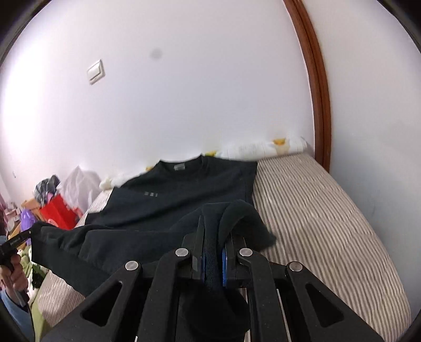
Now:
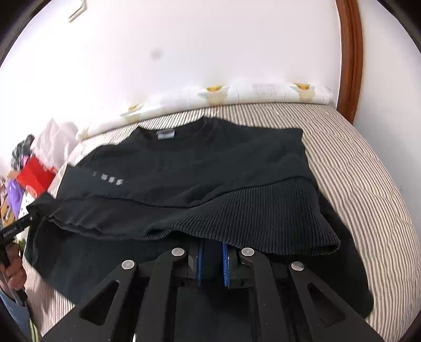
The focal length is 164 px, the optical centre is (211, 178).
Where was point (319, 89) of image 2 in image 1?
[294, 141]
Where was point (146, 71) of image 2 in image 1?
[158, 139]
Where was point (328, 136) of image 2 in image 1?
[295, 181]
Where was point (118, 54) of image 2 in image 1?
[135, 122]
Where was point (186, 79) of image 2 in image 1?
[189, 146]
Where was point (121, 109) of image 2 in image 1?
[139, 167]
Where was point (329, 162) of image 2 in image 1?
[290, 201]
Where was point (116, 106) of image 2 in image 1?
[135, 165]
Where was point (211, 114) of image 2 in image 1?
hidden
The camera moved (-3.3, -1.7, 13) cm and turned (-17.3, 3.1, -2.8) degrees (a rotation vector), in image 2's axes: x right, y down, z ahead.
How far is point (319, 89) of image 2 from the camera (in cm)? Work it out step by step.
Same point in image 1: (294, 141)
Lens distortion: too large to triangulate
Depth ≈ 33.2 cm
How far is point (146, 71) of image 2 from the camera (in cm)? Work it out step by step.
Same point in image 1: (158, 139)
Lens distortion: too large to triangulate
Depth ≈ 35.5 cm
